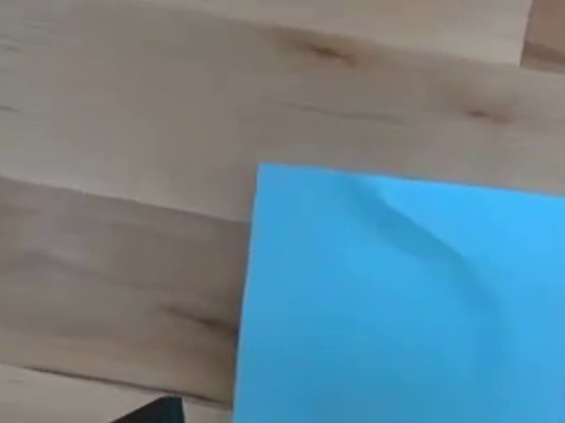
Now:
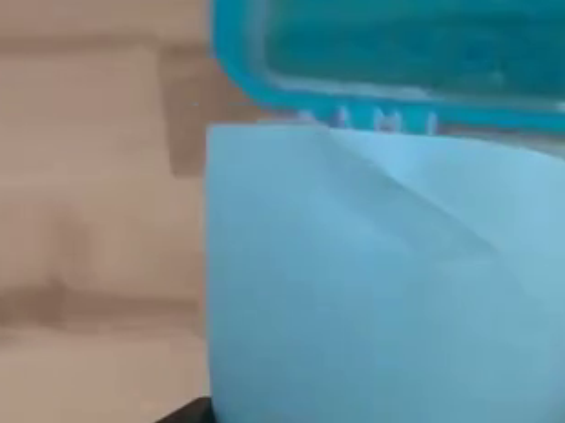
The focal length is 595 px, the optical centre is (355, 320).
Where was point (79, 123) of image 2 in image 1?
out of view
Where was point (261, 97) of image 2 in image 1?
out of view
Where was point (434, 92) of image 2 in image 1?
out of view
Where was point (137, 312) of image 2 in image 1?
out of view
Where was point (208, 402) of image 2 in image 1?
on the gripper
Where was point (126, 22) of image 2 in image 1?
out of view
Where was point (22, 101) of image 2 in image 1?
out of view
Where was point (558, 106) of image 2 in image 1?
out of view
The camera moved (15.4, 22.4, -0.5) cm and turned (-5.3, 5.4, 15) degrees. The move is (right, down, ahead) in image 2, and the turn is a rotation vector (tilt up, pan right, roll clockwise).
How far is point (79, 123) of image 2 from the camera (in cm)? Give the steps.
In image 1: out of view, so can't triangulate
Estimated depth ≈ 17.9 cm
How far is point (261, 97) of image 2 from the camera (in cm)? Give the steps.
In image 1: out of view, so can't triangulate
Estimated depth ≈ 17.9 cm
